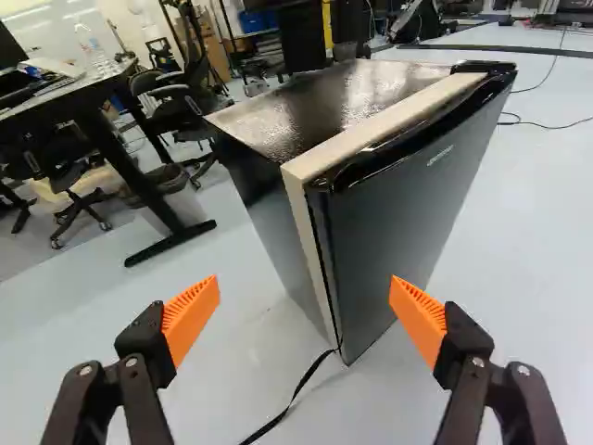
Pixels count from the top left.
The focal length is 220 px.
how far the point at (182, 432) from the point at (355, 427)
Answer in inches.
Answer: 23.0 inches
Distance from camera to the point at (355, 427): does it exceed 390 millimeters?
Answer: Yes
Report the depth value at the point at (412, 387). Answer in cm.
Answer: 71.8 centimeters
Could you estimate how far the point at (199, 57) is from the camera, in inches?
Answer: 50.3 inches
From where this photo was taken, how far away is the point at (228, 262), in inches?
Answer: 47.6 inches
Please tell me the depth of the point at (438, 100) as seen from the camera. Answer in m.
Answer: 0.337 meters
